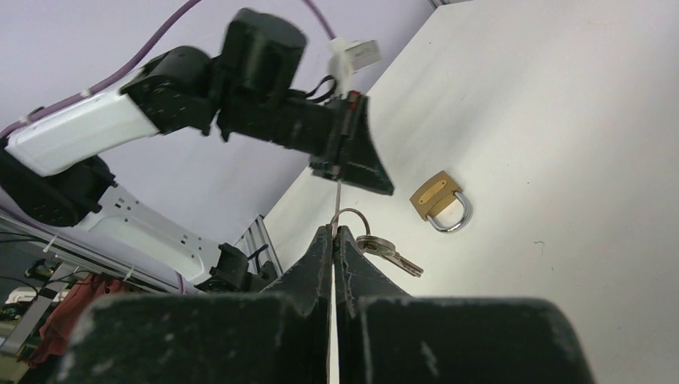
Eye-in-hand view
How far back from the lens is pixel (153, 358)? 3.1 cm
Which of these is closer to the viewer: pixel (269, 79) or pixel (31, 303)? Pixel (269, 79)
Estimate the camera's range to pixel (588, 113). 40.5 cm
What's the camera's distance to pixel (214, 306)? 3.4 cm
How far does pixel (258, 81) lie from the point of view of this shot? 31.6 cm
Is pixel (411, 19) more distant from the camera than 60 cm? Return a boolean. True
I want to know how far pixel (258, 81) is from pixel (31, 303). 78.8 cm
